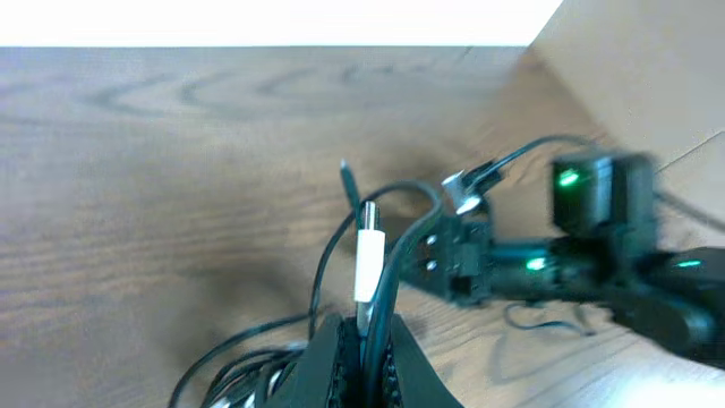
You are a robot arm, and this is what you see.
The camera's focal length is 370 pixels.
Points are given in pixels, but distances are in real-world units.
The distance separating pixel (125, 324) and pixel (562, 62) is roughly 95.6cm.
The depth of pixel (596, 351) minus the depth of pixel (125, 324) comes out to 15.3cm.
The depth of pixel (562, 62) exceeds that of pixel (343, 214) by 38.1cm.
Pixel (50, 348) sits 29.9cm from the camera.
The image puts pixel (489, 75) at a depth of 77.6cm.
The camera is separated from pixel (633, 249) by 25.6cm.
